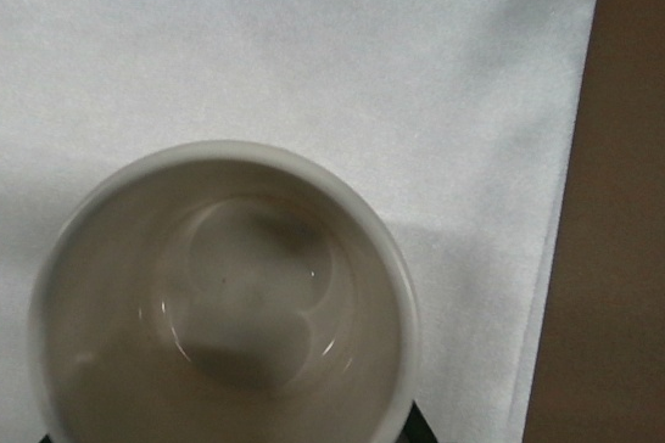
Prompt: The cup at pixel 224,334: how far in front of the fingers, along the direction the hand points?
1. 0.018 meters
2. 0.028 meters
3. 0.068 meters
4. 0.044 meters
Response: 2.

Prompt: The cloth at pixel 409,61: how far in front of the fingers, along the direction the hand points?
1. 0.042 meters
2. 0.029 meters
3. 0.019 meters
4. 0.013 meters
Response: 1.

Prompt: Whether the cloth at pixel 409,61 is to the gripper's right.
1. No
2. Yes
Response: 2.

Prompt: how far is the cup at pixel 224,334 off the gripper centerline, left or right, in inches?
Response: Left 0.4 inches.

